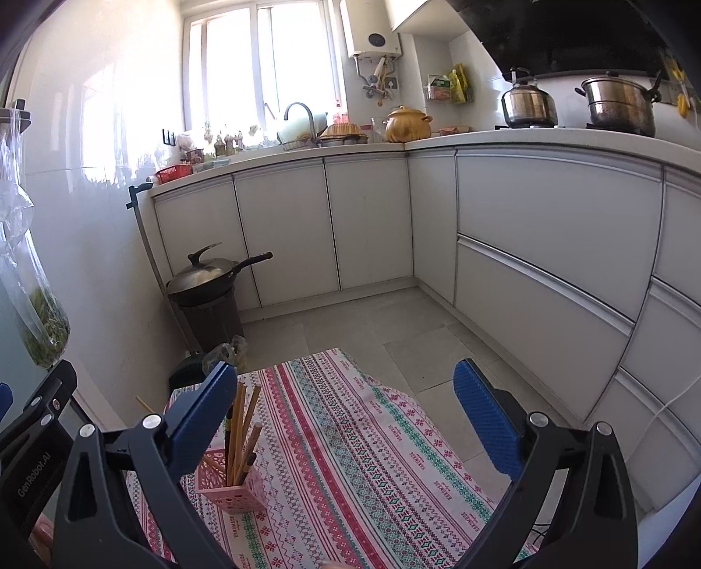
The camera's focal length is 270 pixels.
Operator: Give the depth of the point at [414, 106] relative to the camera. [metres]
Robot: It's about 1.369 metres away.
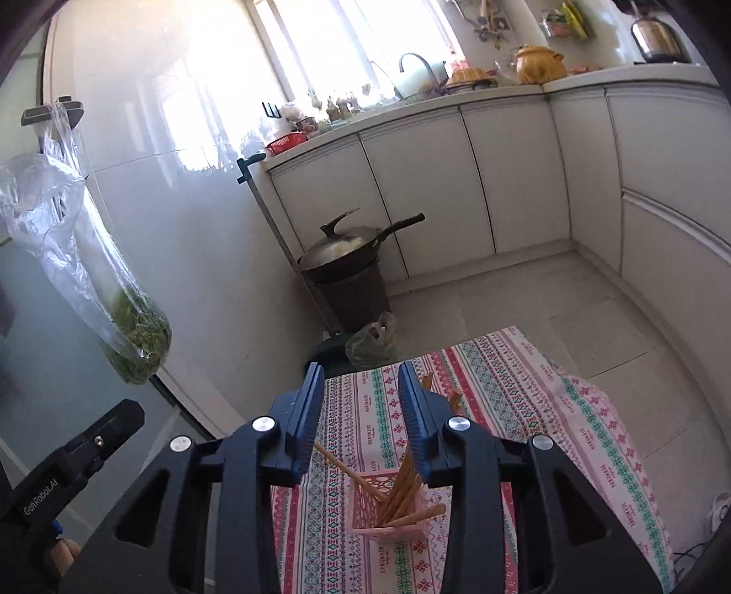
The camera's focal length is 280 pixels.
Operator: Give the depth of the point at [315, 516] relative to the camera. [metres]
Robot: It's about 0.324 metres away.
